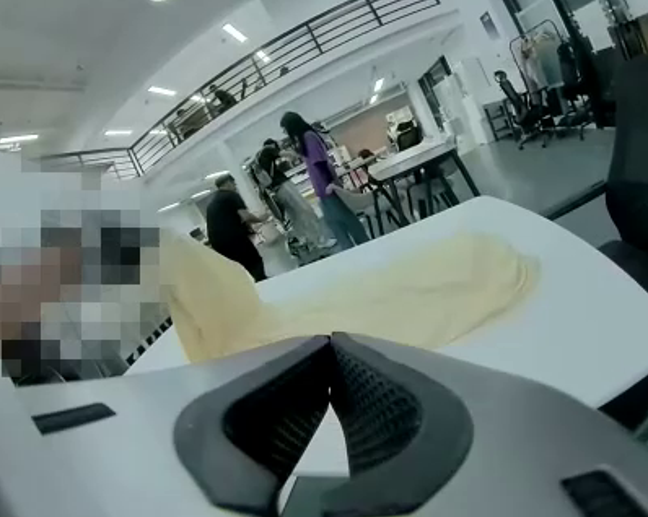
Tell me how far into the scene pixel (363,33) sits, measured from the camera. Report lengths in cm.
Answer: roughly 337 centimeters
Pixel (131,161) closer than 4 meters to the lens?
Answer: no
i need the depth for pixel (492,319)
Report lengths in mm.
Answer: roughly 303 millimeters
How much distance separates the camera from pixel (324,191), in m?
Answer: roughly 2.34 meters
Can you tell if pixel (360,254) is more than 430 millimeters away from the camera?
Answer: yes
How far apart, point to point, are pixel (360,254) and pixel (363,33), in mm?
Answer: roughly 4958 millimeters
